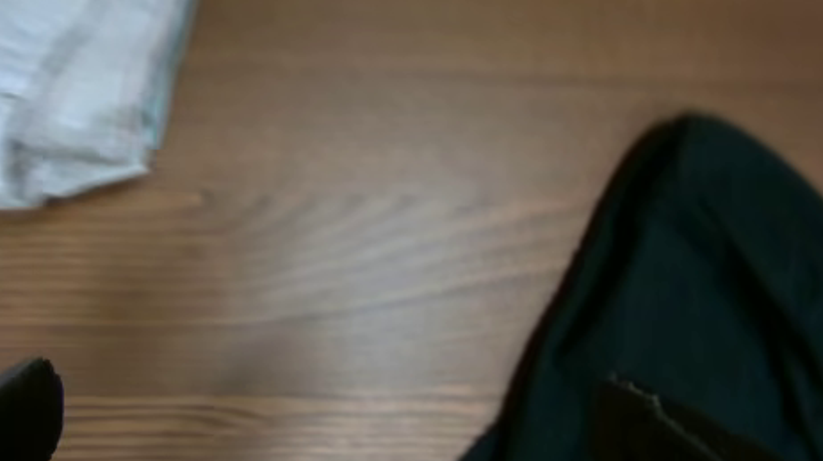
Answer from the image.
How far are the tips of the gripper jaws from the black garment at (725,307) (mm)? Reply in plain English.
Distance from the claw tips to the black garment at (725,307) is estimated at 387 mm.
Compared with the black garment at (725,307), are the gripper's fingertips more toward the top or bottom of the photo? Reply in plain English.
The gripper's fingertips are closer to the bottom edge than the black garment at (725,307).
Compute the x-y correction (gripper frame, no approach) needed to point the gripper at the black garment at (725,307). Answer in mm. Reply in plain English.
To center the black garment at (725,307) on the tool axis, the gripper moves 261 mm right and 165 mm down.
